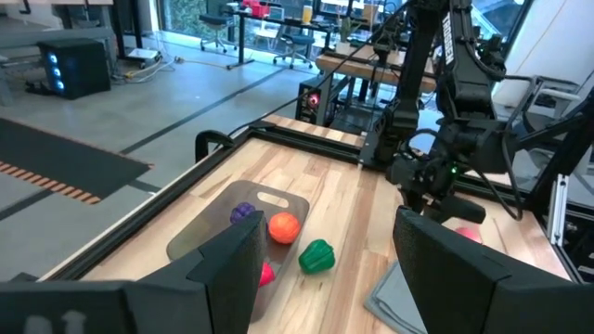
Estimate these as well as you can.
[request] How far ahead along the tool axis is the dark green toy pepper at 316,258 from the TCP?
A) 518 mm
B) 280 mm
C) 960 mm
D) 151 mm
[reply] B)
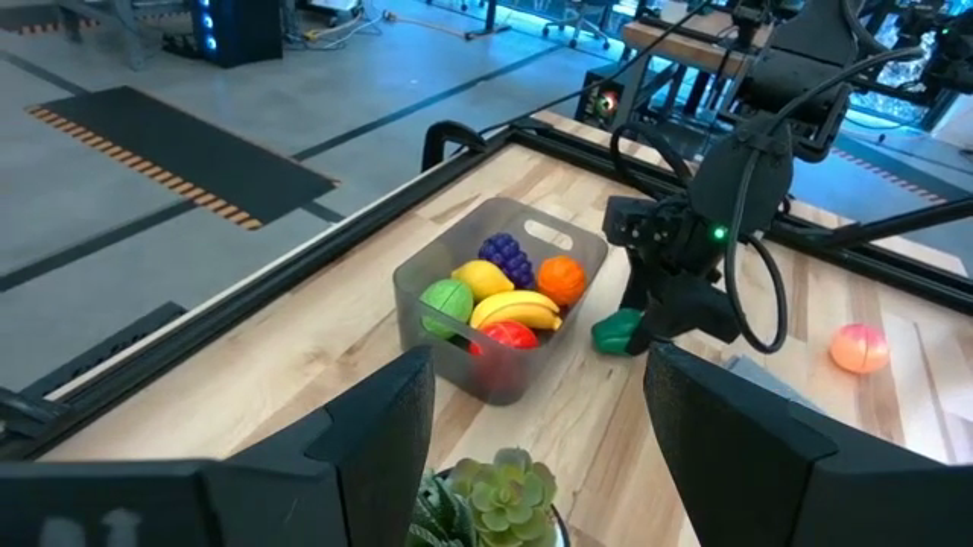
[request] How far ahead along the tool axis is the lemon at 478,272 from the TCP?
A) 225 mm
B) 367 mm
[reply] B)
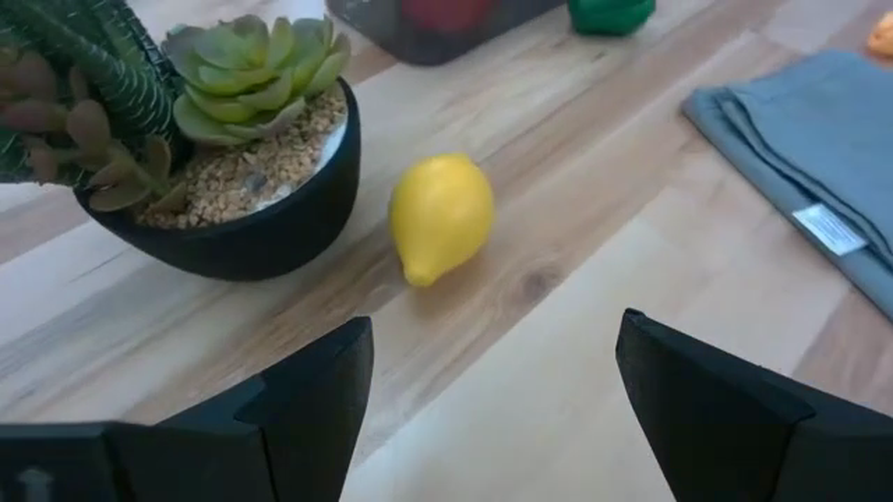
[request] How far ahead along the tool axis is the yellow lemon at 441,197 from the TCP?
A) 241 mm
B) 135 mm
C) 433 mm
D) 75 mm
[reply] D)
